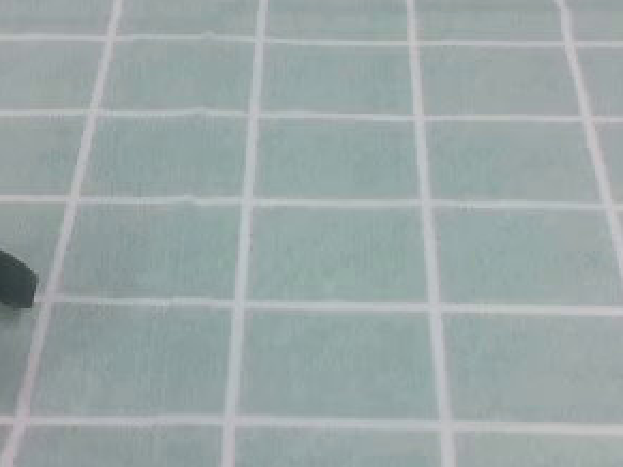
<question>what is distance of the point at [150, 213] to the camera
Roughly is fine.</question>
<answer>37cm</answer>
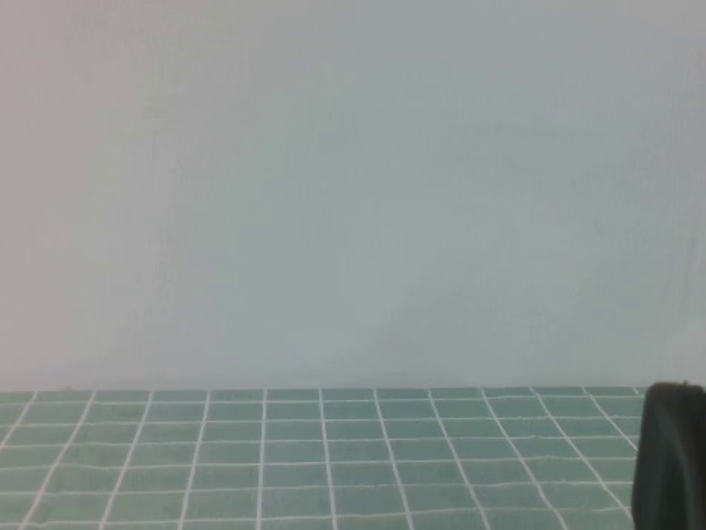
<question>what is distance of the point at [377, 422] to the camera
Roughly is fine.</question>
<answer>71cm</answer>
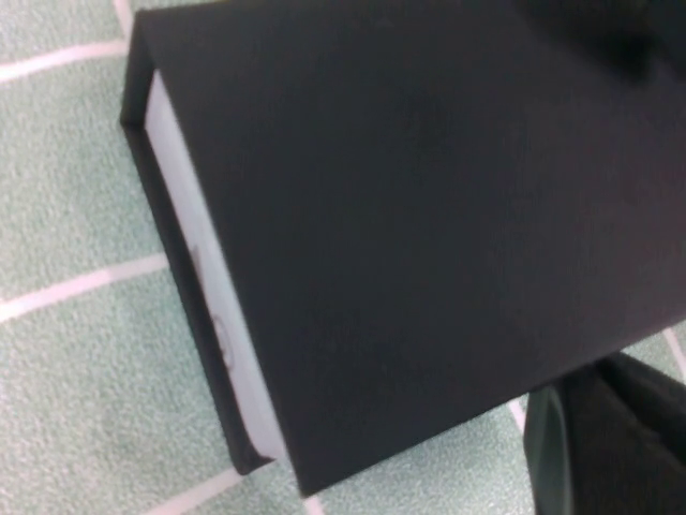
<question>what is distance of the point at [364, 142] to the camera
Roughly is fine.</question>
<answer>10cm</answer>
